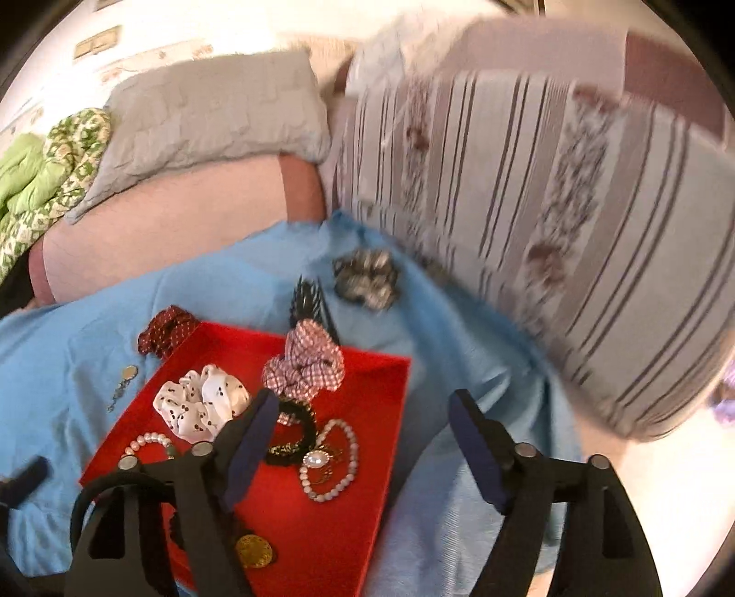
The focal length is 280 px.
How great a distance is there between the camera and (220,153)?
0.49 metres

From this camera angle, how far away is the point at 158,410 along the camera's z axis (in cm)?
19.1

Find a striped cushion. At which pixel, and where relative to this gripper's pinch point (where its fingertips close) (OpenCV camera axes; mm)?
[551, 229], offset (202, -130, 115)

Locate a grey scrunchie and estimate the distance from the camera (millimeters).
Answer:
(367, 275), 367 millimeters

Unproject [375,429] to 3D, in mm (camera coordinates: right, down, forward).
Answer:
(12, 96, 225)

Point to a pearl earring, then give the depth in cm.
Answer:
[328, 463], 19.9 cm

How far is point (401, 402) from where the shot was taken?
0.21m

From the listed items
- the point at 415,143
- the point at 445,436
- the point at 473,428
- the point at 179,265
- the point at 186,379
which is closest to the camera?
the point at 473,428

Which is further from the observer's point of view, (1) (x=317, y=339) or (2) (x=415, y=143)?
(2) (x=415, y=143)

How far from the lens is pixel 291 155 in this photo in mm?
587

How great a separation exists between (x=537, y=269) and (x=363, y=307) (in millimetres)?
228

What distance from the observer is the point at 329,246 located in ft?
1.70

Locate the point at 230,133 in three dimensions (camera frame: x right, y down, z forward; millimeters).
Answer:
(-290, -401, 473)

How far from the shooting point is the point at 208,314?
1.161ft

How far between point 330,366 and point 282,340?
0.07 meters

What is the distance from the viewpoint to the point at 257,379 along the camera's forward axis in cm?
26.7

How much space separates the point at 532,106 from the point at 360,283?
12.24 inches

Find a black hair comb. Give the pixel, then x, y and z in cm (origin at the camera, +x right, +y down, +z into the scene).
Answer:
(307, 298), at (-6.4, -2.0, 32.3)

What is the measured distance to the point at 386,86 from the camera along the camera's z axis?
396mm

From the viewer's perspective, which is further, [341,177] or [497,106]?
[341,177]

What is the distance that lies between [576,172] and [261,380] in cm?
38.7
